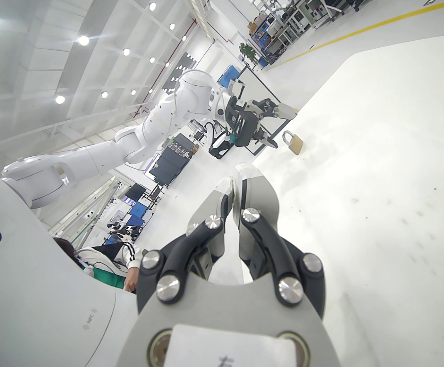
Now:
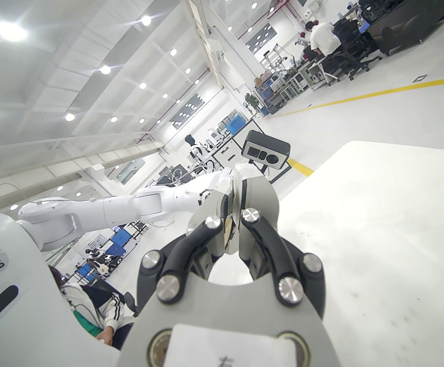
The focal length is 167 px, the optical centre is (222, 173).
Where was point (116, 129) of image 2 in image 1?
[109, 105]
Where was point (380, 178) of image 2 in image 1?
[382, 80]
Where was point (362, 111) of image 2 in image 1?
[369, 43]
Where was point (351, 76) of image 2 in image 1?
[356, 7]
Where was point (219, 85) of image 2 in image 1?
[210, 39]
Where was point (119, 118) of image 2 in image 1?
[110, 93]
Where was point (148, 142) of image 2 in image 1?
[145, 115]
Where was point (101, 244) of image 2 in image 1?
[121, 218]
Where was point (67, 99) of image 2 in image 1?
[52, 81]
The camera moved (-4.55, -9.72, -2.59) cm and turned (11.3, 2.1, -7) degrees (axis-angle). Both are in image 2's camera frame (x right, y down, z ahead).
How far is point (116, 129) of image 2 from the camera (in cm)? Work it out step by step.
Match in image 1: (109, 105)
Lens distortion: too large to triangulate
Estimated depth ≈ 545.9 cm
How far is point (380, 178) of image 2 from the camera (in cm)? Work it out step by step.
Match in image 1: (382, 80)
Lens distortion: too large to triangulate
Estimated depth ≈ 38.7 cm
